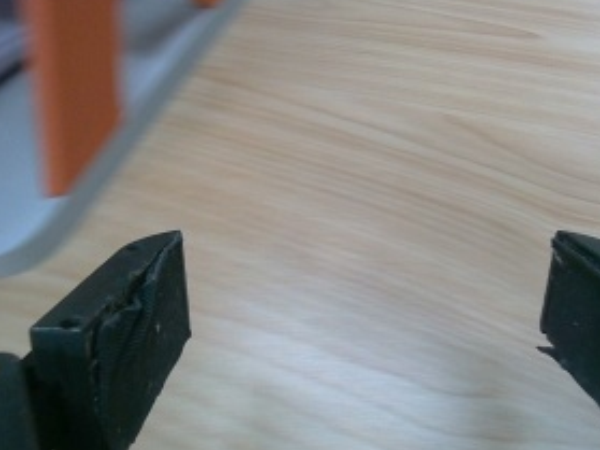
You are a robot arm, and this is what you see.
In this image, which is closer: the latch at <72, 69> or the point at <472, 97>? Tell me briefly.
The latch at <72, 69> is closer.
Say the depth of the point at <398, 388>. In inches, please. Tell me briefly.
Estimated at 5.0 inches.
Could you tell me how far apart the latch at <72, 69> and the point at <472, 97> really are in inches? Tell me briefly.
My estimate is 5.6 inches.
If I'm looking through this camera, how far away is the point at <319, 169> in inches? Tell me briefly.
It's about 6.6 inches away.
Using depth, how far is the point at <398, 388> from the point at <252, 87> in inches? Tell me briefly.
approx 5.2 inches
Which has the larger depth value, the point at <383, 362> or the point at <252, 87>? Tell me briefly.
The point at <252, 87>.
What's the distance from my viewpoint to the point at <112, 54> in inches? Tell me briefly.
About 6.5 inches.
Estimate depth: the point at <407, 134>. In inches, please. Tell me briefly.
6.8 inches, roughly.
